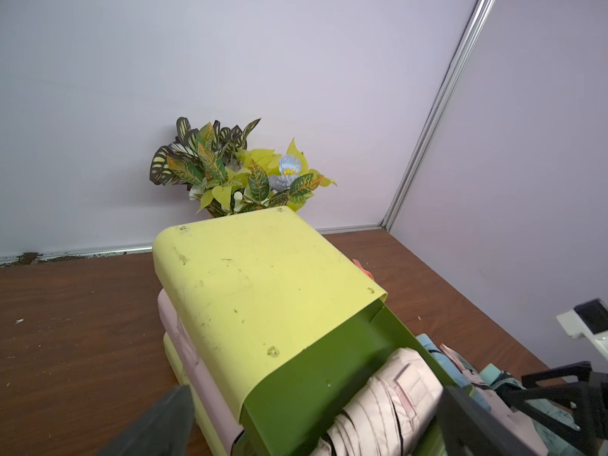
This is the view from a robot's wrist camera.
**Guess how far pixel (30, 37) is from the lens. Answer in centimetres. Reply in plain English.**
Pixel (30, 37) lies at roughly 38.7cm from the camera.

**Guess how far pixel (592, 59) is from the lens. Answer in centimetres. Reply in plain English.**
Pixel (592, 59) lies at roughly 52.2cm from the camera.

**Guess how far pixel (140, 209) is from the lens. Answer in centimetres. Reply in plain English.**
Pixel (140, 209) lies at roughly 57.0cm from the camera.

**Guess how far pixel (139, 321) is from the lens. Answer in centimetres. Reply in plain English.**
Pixel (139, 321) lies at roughly 43.2cm from the camera.

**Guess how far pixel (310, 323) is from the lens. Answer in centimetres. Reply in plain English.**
Pixel (310, 323) lies at roughly 22.5cm from the camera.

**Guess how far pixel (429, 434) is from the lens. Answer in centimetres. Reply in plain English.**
Pixel (429, 434) lies at roughly 21.6cm from the camera.

